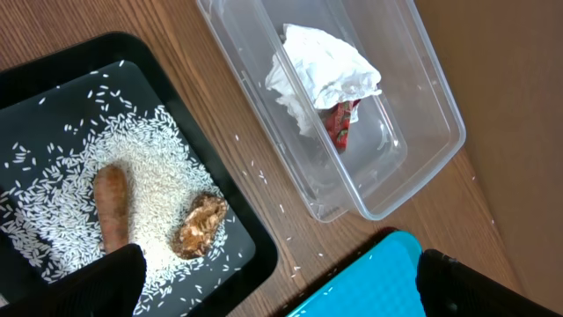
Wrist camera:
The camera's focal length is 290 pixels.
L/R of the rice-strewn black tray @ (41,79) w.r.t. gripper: left
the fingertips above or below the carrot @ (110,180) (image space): below
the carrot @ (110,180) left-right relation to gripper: left
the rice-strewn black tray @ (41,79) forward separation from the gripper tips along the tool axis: 0.17 meters
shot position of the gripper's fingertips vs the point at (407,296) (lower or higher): higher
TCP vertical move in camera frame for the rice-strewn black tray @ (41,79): up
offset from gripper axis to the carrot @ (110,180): left by 0.15 meters; down by 0.05 meters
